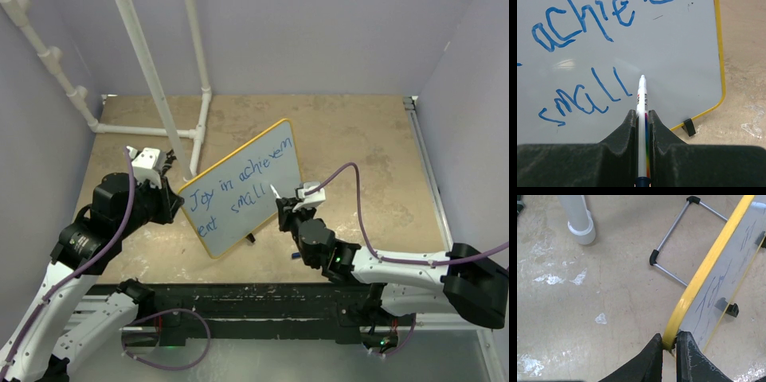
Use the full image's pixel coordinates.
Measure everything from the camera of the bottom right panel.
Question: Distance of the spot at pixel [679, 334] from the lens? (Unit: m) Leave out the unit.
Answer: 0.134

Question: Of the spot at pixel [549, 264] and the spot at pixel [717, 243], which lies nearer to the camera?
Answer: spot at pixel [717, 243]

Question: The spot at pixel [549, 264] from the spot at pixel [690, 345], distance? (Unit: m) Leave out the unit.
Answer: 0.331

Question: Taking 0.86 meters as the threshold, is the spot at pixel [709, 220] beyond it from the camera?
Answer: no

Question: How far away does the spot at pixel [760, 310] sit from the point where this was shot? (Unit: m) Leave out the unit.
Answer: 0.414

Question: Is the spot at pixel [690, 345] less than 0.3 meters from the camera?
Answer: yes

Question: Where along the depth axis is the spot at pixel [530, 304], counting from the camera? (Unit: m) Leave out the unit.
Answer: 0.388

